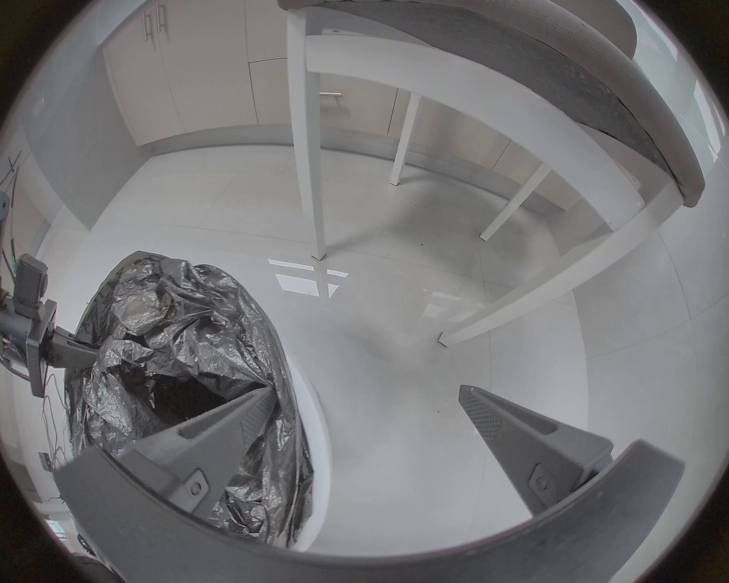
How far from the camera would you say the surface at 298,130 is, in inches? 7.4
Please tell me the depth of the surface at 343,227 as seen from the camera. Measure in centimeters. 48.4
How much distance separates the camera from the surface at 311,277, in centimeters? 41.6
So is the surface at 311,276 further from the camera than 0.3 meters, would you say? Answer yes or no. Yes.
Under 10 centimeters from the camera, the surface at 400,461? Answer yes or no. No.
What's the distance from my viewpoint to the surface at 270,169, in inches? 22.1
